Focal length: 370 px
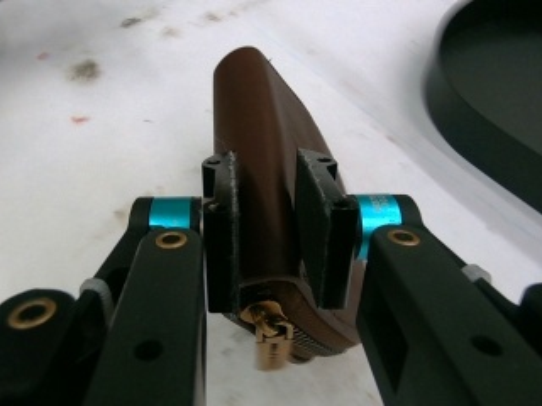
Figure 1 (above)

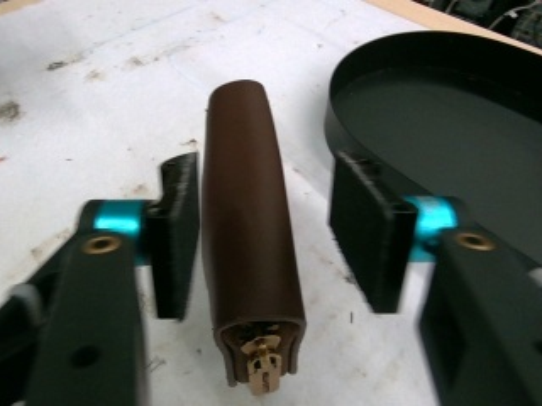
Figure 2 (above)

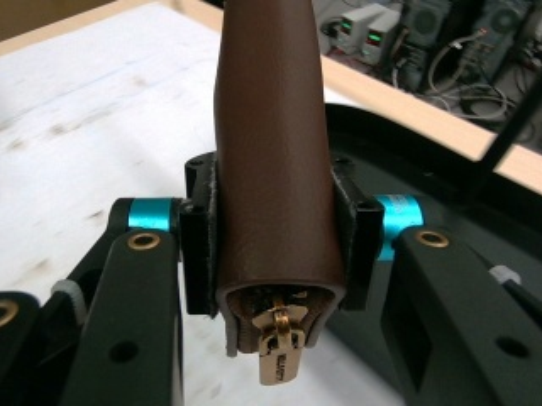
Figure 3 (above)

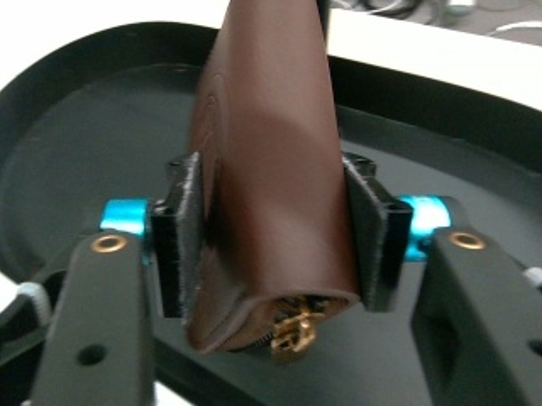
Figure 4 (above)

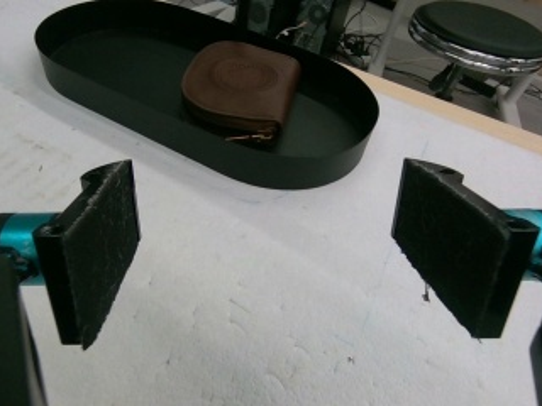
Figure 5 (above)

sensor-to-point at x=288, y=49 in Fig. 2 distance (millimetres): 324
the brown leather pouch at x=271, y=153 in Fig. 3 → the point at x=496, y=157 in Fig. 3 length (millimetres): 193
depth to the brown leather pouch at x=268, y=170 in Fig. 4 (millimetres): 95
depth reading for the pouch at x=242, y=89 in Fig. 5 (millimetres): 272
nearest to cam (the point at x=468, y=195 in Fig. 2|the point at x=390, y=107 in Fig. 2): point at x=468, y=195 in Fig. 2
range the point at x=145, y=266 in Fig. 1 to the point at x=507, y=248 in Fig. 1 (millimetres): 174
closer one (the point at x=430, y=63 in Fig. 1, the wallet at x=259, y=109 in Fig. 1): wallet at x=259, y=109 in Fig. 1
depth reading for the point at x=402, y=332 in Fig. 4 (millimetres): 136
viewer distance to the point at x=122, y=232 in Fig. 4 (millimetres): 75
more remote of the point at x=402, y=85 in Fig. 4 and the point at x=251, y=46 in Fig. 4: point at x=402, y=85 in Fig. 4
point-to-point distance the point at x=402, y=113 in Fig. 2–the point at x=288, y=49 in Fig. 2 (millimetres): 118
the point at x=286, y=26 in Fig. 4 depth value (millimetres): 116
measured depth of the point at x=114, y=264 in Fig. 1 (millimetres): 76
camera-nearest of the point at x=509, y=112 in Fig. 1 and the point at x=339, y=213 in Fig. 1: point at x=339, y=213 in Fig. 1
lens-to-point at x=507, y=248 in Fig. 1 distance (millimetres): 180
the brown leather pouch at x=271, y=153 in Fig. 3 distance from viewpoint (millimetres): 97
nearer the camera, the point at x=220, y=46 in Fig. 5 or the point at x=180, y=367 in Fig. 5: point at x=180, y=367 in Fig. 5
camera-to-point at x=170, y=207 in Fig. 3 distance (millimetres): 90
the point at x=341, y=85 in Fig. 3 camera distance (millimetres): 376
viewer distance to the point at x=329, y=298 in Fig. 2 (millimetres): 185
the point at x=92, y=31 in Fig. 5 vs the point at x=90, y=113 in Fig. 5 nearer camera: point at x=90, y=113 in Fig. 5
